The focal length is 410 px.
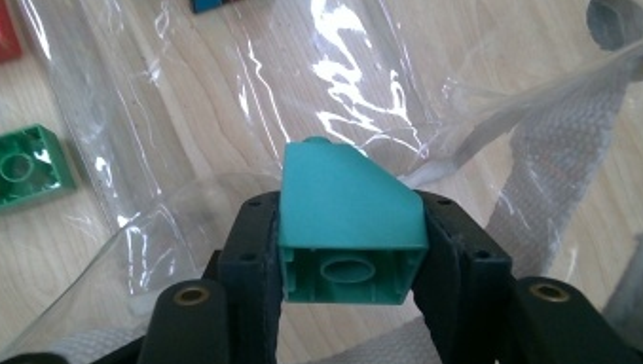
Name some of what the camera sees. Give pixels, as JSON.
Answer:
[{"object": "teal sloped brick", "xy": [342, 203]}]

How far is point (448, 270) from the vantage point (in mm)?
74

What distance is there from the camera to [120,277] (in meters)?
0.209

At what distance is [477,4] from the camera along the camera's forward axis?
0.909 feet

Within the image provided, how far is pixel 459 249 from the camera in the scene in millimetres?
72

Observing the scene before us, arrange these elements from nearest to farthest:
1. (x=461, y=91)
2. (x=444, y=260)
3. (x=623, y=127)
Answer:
1. (x=444, y=260)
2. (x=461, y=91)
3. (x=623, y=127)

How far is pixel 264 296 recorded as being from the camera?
0.069 m

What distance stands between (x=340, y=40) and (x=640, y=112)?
224mm

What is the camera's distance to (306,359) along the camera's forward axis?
226 millimetres

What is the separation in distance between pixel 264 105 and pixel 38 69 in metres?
0.118

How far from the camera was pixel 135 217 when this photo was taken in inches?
8.43

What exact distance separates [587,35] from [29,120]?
355 mm

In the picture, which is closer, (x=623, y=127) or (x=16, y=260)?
(x=16, y=260)

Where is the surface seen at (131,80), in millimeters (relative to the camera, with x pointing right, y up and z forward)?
(-102, 54, 221)

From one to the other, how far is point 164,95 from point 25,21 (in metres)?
0.078

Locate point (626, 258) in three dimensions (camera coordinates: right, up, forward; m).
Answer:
(0.208, -0.053, 0.283)

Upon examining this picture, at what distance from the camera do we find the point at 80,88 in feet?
0.704

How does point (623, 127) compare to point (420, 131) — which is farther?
point (623, 127)
